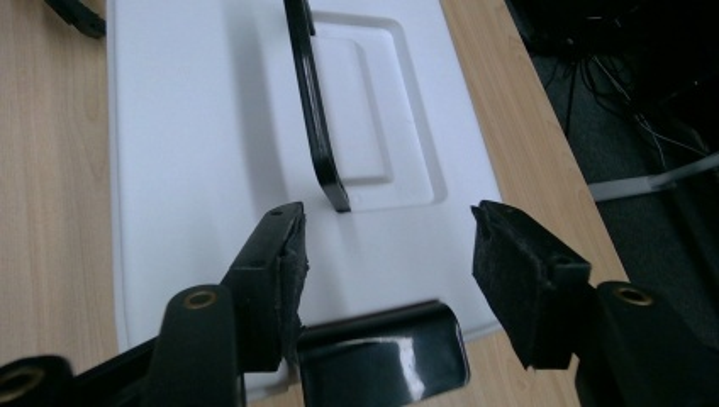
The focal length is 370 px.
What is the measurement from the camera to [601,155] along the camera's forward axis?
1.391 metres

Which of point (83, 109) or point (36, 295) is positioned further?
point (83, 109)

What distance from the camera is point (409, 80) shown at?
0.696 ft

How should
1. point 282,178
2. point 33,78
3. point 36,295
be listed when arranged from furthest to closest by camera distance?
point 33,78
point 36,295
point 282,178

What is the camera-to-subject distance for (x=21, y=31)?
280mm

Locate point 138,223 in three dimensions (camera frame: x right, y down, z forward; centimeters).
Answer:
(-8.3, 0.7, 13.7)

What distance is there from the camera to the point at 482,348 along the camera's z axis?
0.326 meters

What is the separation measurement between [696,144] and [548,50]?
88.0cm

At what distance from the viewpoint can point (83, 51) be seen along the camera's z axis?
292 millimetres

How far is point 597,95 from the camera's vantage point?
1.487 meters

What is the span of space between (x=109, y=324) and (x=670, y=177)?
177.8cm

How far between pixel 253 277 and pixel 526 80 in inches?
18.55

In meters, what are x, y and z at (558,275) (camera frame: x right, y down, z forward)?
(0.037, 0.013, 0.068)

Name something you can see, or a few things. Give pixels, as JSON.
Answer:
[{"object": "glossy black latch", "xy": [382, 356]}]

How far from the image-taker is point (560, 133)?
1.453 feet

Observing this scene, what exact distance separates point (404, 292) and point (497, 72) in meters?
0.361

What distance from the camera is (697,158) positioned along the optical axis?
1573 millimetres

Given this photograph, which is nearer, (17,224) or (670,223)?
(17,224)
